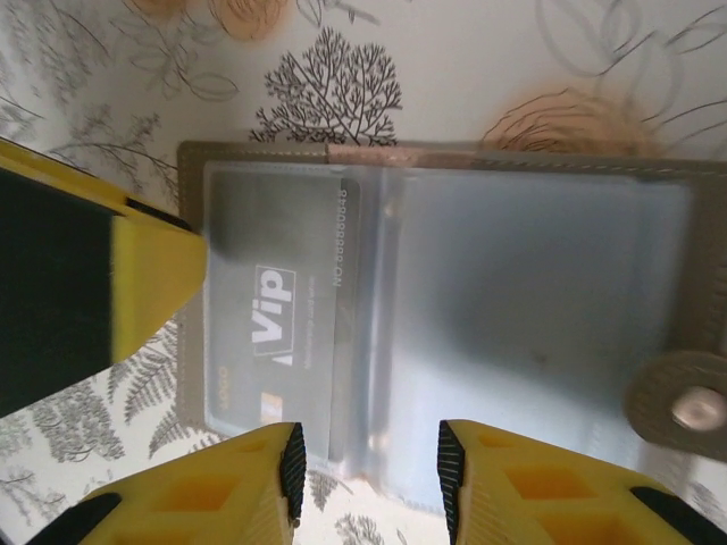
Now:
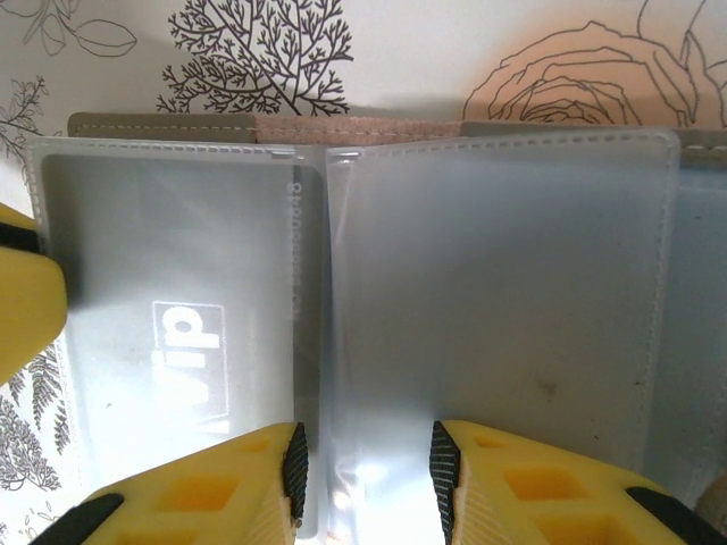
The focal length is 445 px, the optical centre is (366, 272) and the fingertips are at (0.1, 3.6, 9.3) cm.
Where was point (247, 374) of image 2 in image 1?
[306, 322]
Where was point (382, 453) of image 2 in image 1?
[409, 402]
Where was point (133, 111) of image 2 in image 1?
[230, 140]
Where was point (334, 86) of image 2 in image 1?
[387, 126]
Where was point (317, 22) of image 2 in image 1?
[377, 82]
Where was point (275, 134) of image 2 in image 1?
[342, 158]
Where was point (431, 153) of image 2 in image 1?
[456, 173]
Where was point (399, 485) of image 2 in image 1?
[422, 433]
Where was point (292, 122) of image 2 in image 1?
[354, 150]
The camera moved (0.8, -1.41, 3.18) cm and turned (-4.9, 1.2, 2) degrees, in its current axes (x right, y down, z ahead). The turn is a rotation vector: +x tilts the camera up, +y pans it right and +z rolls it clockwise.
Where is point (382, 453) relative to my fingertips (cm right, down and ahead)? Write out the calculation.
Same point in image 1: (409, 402)
Lens distortion: small
Corrected for the turn = (409, 402) rotated by (4.9, -1.2, -2) degrees = (403, 360)
Parallax in y = 360 - 453 = -93 px
Pixels from centre = 360 - 272 = 88 px
Depth = (focal length * move down - pixels from centre * move ahead) / parallax = (445 * (-1.41) - 88 * 3.18) / (-93) = (-627.45 - 279.84) / (-93) = -907.29 / (-93) = 9.8 cm
Right of the camera = (x - centre x) * depth / focal length = (382 - 366) * 9.8 / 445 = 0.4 cm
Down from the camera = (y - centre y) * depth / focal length = (453 - 272) * 9.8 / 445 = 4.0 cm
Offset = (right, down, depth) - fingertips = (0.4, 4.0, 9.8) - (0.1, 3.6, 9.3) = (0.3, 0.4, 0.5) cm
Between the fingers? yes
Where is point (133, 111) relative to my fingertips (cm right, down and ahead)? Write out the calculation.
Same point in image 1: (230, 140)
Lens distortion: small
Corrected for the turn = (230, 140) rotated by (4.9, -1.2, -2) degrees = (210, 102)
Parallax in x = 210 - 133 = 77 px
Pixels from centre = 210 - 366 = -156 px
Depth = (focal length * move right - pixels from centre * move ahead) / parallax = (445 * 0.8 - (-156) * 3.18) / 77 = (356 - (-496.08)) / 77 = 852.08 / 77 = 11.1 cm
Right of the camera = (x - centre x) * depth / focal length = (133 - 366) * 11.1 / 445 = -5.8 cm
Down from the camera = (y - centre y) * depth / focal length = (111 - 272) * 11.1 / 445 = -4.0 cm
Offset = (right, down, depth) - fingertips = (-5.8, -4.0, 11.1) - (0.1, 3.6, 9.3) = (-5.9, -7.6, 1.8) cm
Between the fingers? no
